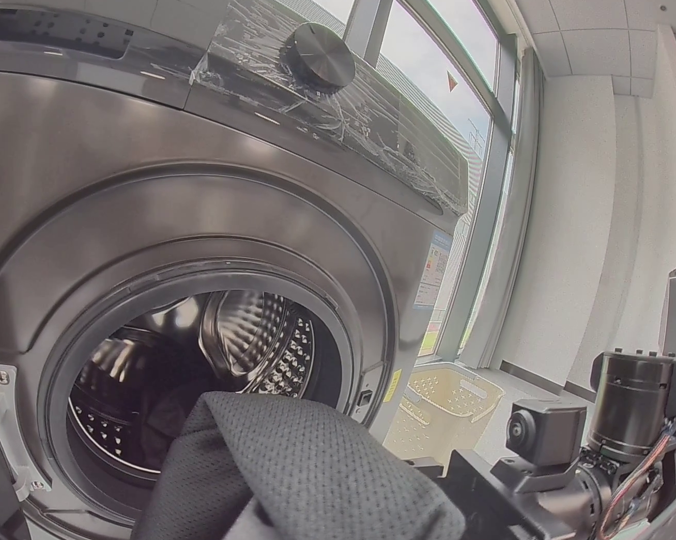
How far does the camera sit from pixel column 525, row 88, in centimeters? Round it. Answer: 183 cm
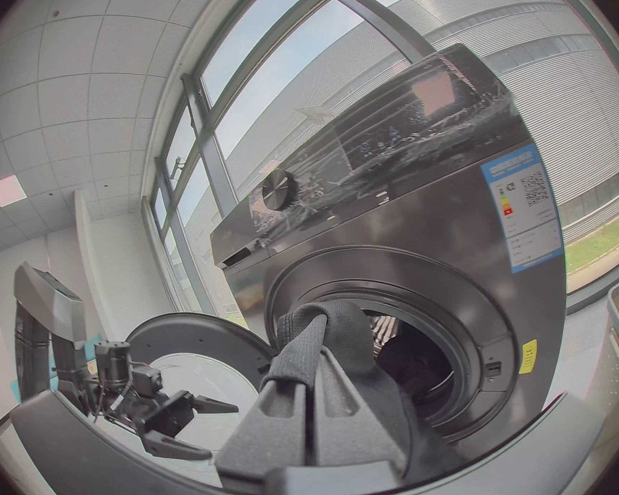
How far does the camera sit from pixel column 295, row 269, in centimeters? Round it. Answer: 30 cm
